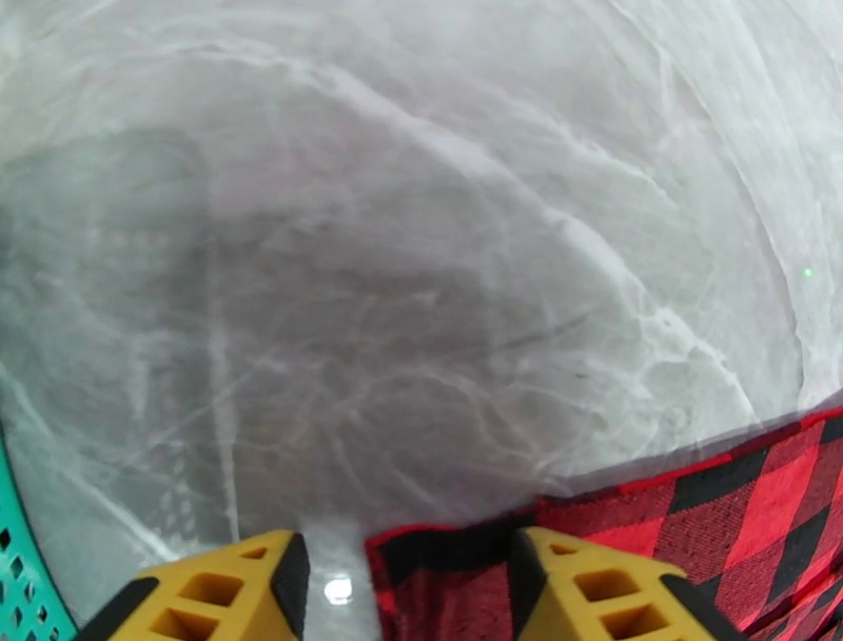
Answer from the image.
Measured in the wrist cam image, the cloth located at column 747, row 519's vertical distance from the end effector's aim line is 17 mm down.
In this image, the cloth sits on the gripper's right.
